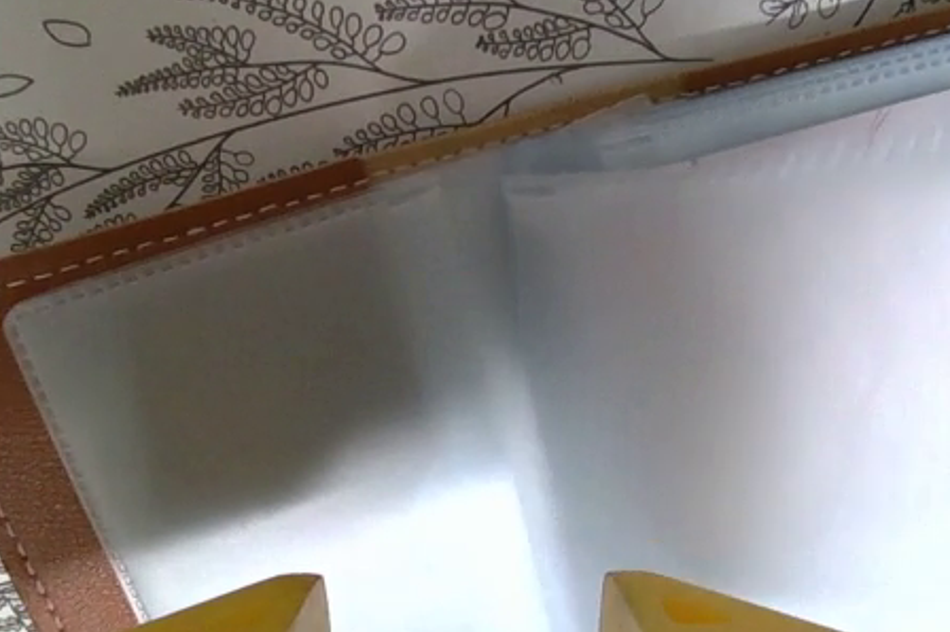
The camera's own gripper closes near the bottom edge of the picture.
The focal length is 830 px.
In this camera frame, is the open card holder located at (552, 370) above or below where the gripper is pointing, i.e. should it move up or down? up
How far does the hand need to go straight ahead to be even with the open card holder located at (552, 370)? 3.1 centimetres
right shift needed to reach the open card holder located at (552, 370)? yes
